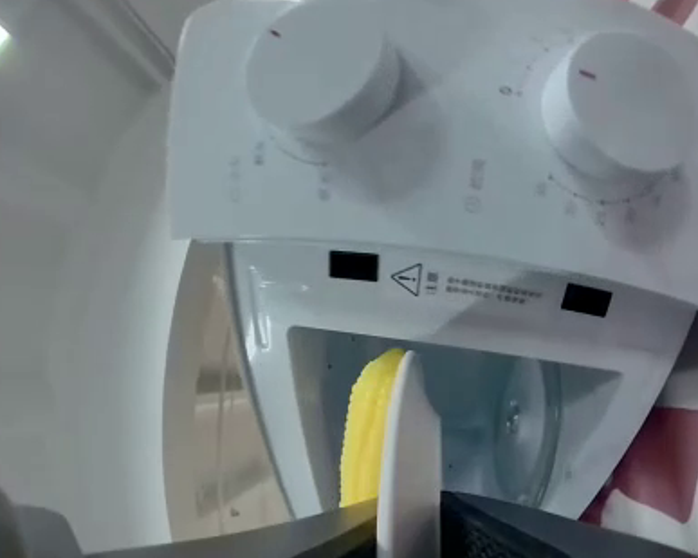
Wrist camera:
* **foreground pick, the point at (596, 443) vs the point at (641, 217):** The point at (641, 217)
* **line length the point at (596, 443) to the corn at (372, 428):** 13.5 centimetres
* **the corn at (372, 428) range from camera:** 10.1 centimetres
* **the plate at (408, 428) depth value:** 8.3 centimetres
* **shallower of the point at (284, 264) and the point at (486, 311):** The point at (486, 311)
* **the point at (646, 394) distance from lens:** 7.5 centimetres
